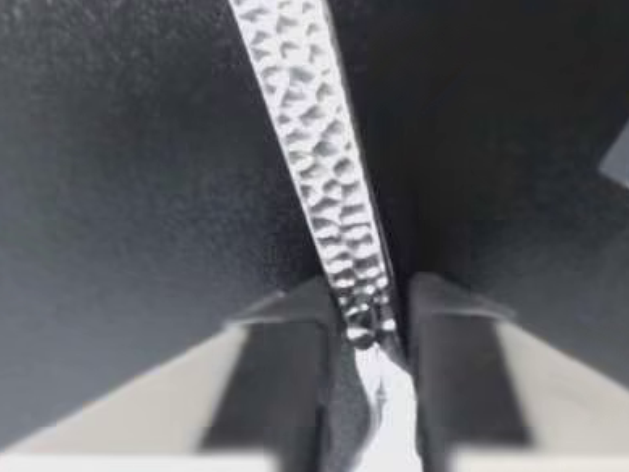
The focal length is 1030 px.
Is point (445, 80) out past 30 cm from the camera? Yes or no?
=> no
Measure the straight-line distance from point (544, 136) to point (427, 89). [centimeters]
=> 1.9 cm
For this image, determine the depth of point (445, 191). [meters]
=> 0.152 m
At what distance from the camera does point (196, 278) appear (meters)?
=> 0.161 m
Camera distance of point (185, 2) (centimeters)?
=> 14.2 cm
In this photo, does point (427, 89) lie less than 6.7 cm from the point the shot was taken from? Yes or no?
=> no
